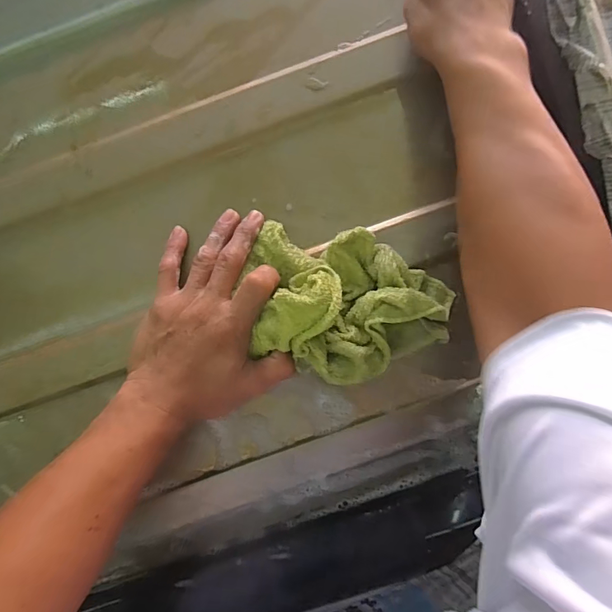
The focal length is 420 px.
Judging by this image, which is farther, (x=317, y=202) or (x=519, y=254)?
(x=317, y=202)

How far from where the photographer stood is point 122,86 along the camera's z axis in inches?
15.01

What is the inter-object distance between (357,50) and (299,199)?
0.138 meters

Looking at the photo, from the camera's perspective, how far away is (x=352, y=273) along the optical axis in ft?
1.130

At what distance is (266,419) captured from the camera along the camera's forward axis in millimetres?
366

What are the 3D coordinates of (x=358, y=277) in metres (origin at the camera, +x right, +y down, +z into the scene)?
(0.043, -0.023, 0.344)

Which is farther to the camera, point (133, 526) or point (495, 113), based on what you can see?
point (133, 526)

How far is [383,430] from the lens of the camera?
1.174 feet

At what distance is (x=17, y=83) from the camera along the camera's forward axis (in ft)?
1.244

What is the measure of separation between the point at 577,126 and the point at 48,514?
494mm

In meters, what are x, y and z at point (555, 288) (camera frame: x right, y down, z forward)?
(0.146, -0.010, 0.247)

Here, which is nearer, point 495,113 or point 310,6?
point 495,113

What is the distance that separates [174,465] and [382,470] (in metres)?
0.183

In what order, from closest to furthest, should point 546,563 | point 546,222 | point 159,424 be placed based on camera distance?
point 546,563 → point 546,222 → point 159,424

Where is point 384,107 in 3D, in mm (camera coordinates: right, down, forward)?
(67, -169, 361)

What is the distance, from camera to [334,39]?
376mm

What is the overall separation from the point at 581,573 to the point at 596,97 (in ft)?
1.181

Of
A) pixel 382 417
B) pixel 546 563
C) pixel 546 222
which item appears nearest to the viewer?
pixel 546 563

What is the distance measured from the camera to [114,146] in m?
0.373

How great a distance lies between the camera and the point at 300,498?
375 mm

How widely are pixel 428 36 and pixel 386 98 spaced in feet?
0.184

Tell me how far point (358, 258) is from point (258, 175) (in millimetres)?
117

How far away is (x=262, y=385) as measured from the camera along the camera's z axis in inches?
13.37
